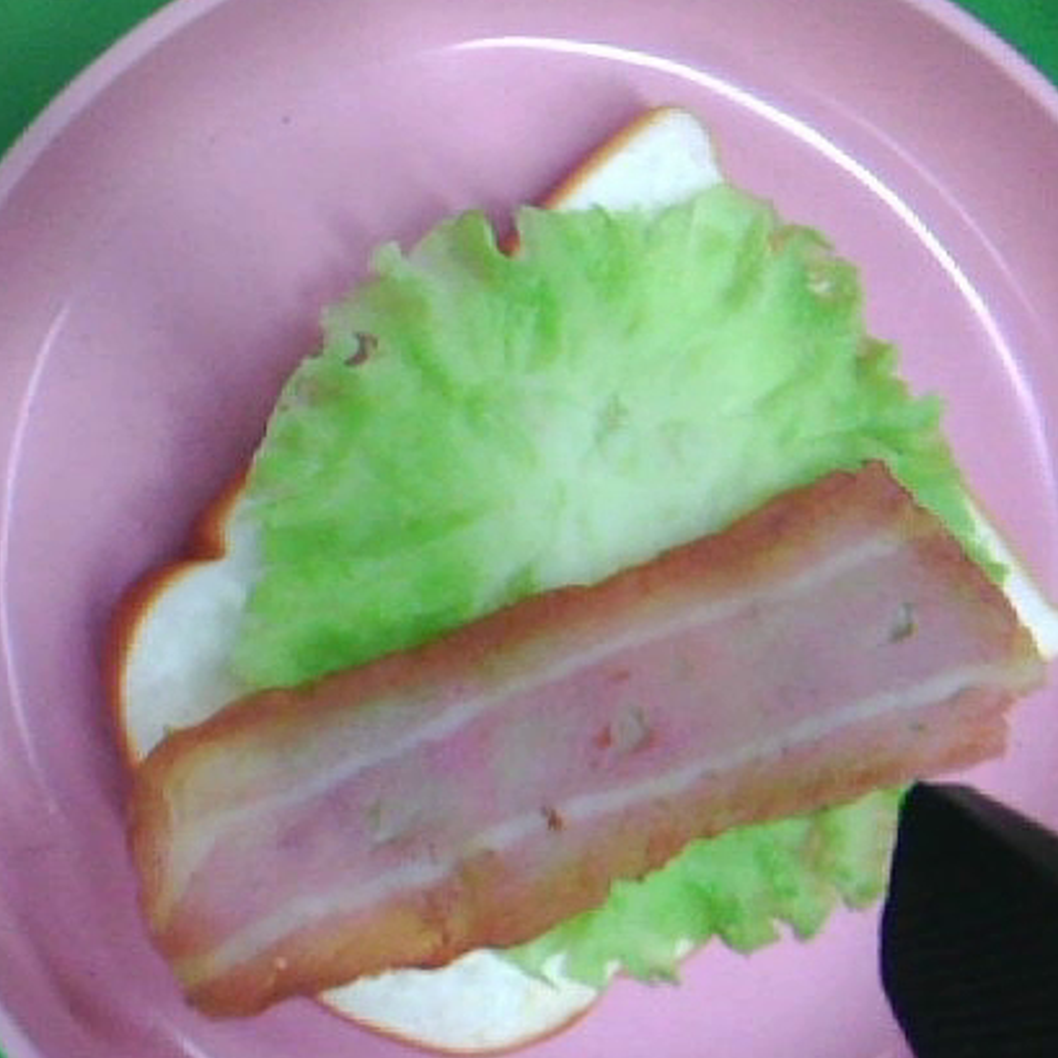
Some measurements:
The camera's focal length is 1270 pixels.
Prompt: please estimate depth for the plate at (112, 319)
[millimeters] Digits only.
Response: 197

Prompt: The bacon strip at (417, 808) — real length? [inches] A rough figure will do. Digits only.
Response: 5

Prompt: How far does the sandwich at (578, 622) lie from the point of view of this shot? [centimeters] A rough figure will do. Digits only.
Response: 19

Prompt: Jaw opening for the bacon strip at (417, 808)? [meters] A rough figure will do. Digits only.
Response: 0.04

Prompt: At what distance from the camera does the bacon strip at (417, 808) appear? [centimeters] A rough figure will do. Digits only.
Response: 18

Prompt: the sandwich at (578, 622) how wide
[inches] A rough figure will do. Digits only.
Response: 5

